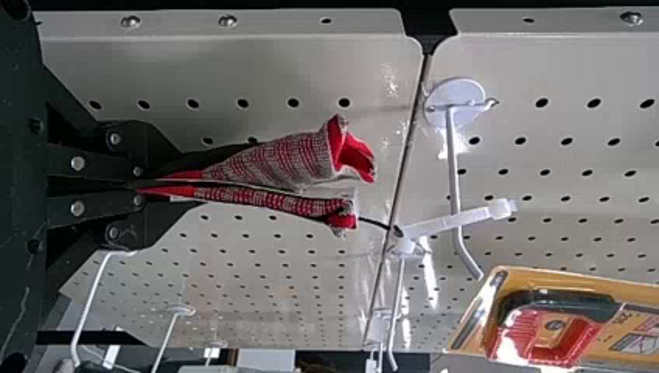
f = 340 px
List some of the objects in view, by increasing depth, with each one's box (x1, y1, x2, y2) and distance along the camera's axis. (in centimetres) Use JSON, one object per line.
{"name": "white metal pegboard hook", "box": [423, 78, 499, 280], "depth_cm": 18.9}
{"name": "white metal pegboard hook", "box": [151, 305, 196, 373], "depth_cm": 46.4}

